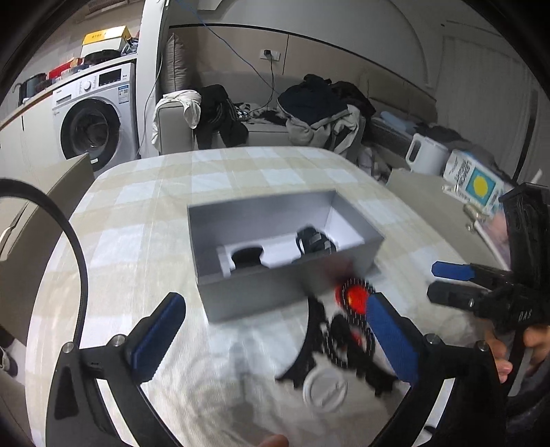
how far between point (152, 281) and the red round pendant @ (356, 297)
8.6 in
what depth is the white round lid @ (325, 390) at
5.2 in
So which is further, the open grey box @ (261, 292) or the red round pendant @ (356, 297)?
the red round pendant
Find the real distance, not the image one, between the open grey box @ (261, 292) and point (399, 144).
78.6 in
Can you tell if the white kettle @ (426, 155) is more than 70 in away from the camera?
no
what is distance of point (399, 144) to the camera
61.0 in
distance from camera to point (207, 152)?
19.5 in
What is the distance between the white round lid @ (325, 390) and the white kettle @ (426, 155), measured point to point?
39.3 in
